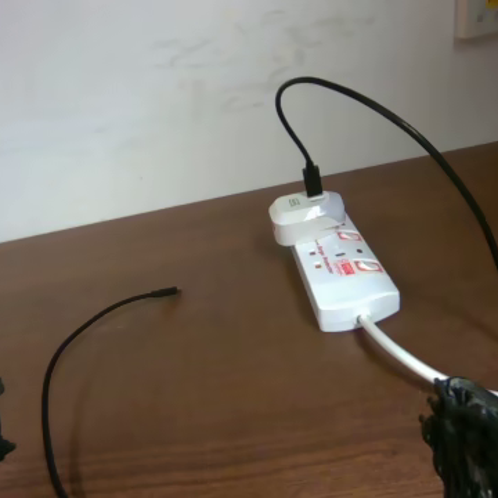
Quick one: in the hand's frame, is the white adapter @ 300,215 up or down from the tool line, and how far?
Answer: 7.3 centimeters down.
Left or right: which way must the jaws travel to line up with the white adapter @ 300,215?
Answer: Right.
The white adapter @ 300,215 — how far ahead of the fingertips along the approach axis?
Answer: 31.8 centimeters.
